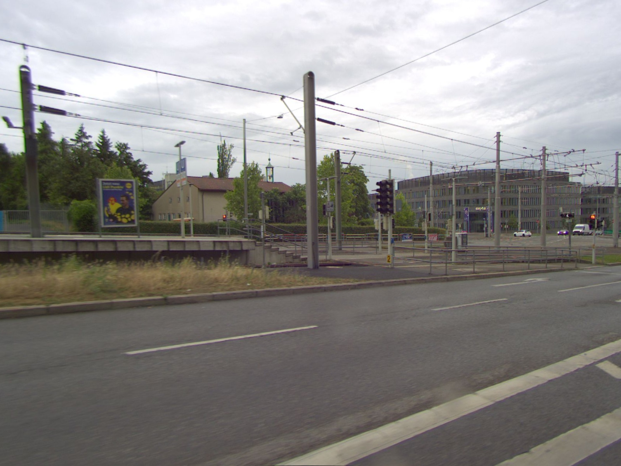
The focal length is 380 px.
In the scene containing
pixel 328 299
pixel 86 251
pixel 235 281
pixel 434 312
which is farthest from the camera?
pixel 86 251

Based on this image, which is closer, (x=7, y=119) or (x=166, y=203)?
(x=7, y=119)

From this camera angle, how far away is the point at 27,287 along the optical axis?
7.64 metres

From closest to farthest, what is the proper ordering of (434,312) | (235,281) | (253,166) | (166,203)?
(434,312)
(235,281)
(253,166)
(166,203)

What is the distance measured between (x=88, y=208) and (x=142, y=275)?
1157 inches

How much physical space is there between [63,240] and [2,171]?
49.3 metres

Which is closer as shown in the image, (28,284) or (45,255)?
(28,284)

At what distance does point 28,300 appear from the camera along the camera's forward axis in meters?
7.15

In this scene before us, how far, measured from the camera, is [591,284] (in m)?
12.6

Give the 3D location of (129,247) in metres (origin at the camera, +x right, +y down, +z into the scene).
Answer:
(-6.62, 0.52, 13.99)

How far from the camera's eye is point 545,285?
12011 millimetres

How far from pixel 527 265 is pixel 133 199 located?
18094 millimetres

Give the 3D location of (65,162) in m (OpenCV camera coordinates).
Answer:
(-25.37, -6.96, 39.53)

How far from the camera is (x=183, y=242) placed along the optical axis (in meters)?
14.9

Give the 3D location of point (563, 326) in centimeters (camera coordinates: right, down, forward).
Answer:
(431, 153, 650)

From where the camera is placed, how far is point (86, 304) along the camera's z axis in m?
7.32

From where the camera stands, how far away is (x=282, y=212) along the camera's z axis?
206 ft

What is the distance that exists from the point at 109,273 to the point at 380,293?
21.5ft

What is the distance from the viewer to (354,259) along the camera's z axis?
18685 millimetres

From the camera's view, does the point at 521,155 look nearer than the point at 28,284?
No

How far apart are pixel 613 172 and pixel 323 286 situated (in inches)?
1934

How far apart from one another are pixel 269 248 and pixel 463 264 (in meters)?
8.94

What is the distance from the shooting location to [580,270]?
17.5m
